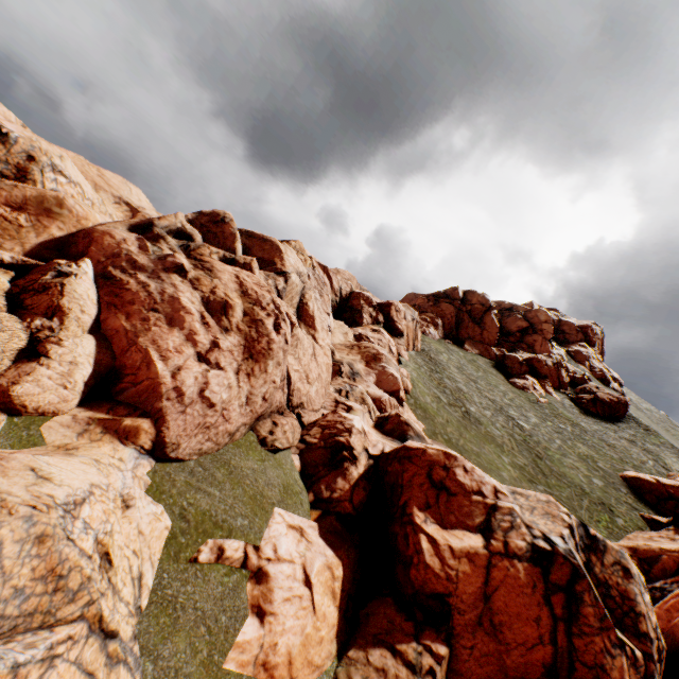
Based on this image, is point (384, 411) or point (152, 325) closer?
point (152, 325)

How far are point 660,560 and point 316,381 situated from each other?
80.6ft

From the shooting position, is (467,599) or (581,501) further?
(581,501)

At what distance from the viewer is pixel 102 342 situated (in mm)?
9953

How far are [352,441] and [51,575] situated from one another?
33.2 feet

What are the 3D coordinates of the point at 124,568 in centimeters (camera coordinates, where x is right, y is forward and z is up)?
(-399, 631, -425)

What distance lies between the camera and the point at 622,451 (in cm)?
4125

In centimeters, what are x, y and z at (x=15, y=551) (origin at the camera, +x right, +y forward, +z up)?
(-427, 447, -279)

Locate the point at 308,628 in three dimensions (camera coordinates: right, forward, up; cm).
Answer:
(-75, 818, -697)

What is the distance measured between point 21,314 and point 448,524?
1411 centimetres

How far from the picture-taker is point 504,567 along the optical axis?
404 inches

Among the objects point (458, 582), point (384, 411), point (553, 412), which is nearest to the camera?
point (458, 582)

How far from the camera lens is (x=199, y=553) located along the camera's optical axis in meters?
7.99

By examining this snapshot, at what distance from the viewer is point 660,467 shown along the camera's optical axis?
1572 inches

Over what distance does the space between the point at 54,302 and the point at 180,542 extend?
7303 millimetres

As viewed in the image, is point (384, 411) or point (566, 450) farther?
point (566, 450)

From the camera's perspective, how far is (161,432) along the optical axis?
30.2 ft

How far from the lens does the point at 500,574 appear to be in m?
10.1

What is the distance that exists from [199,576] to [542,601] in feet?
32.0

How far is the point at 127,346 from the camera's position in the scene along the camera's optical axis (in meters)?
9.99

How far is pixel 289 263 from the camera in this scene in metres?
18.1

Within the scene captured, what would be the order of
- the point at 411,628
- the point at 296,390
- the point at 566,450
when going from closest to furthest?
the point at 411,628 < the point at 296,390 < the point at 566,450

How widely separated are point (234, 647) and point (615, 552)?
13.2m
